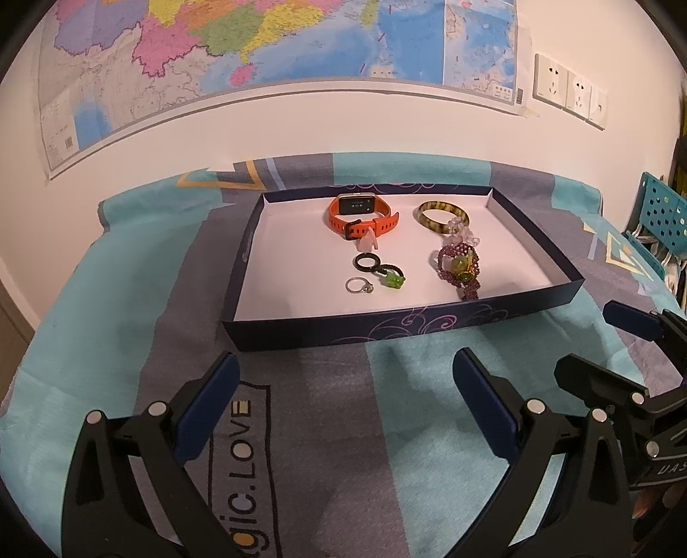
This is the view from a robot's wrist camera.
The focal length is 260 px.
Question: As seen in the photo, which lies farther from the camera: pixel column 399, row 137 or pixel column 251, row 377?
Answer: pixel column 399, row 137

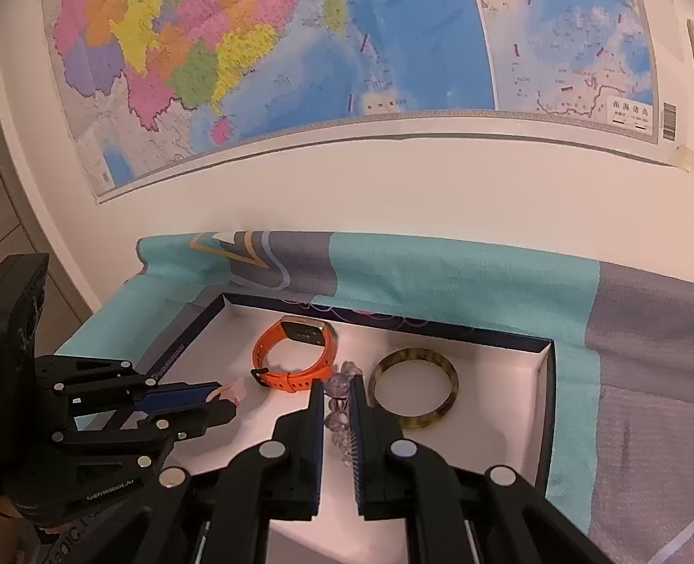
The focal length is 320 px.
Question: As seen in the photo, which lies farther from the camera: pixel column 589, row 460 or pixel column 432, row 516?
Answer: pixel column 589, row 460

